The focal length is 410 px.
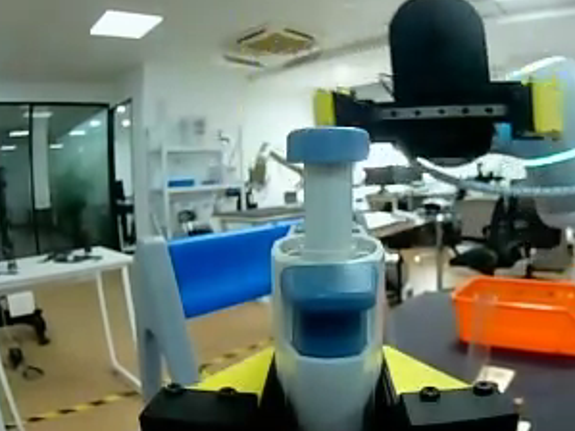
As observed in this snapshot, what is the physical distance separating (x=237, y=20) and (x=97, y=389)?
11.194ft

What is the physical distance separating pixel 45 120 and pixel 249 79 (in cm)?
306.9

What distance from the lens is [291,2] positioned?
10.922 feet

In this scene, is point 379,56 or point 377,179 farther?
point 377,179

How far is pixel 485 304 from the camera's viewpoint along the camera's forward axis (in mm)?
534

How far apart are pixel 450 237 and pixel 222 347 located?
2.704 meters

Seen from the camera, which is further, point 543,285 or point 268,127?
point 268,127

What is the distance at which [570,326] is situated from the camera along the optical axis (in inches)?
20.83

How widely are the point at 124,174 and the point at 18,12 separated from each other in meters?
3.361

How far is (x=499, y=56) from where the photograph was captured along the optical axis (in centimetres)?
449.7

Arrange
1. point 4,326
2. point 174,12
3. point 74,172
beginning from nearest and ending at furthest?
point 4,326 → point 174,12 → point 74,172

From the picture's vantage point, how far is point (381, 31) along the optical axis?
414.2 centimetres

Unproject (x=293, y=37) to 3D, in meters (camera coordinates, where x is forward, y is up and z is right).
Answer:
(4.161, 1.935, 0.037)

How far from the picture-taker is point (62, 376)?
2030 mm

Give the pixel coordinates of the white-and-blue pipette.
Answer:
(325, 354)

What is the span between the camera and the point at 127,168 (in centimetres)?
587.0

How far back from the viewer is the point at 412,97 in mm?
234

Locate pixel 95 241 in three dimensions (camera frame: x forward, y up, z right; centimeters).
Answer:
(552.2, -39.8, -282.6)
